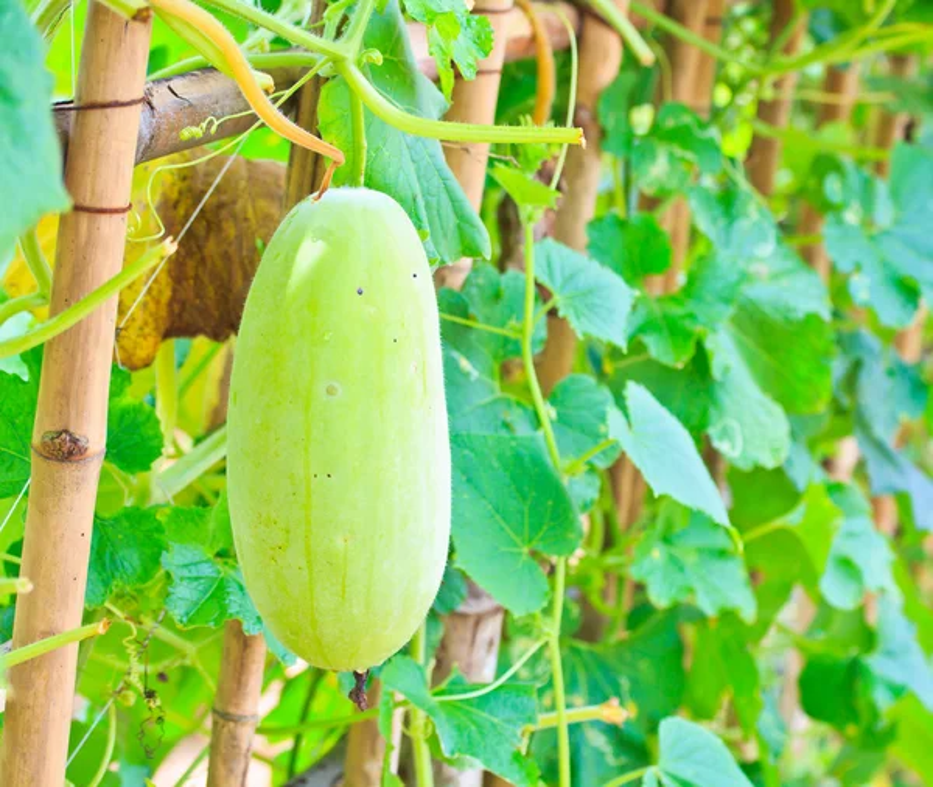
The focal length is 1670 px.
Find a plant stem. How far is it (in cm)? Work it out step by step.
Pixel: (447, 126)
Edge pixels: (335, 64), (580, 142)
Apparent size = sqrt((580 - 335)^2 + (142 - 64)^2) = 257 px
True size: about 14.8 cm
Depth = focal length * true size / apparent size = 1670 * 14.8 / 257 = 96.2 cm
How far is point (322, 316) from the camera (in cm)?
93.8
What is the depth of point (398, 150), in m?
1.093
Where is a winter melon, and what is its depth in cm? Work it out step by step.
Pixel: (339, 431)
Edge pixels: (339, 188), (339, 669)
Apparent size = 669 - 188 = 481 px
True size: about 27.3 cm
Depth = focal length * true size / apparent size = 1670 * 27.3 / 481 = 94.8 cm
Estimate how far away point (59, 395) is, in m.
0.944
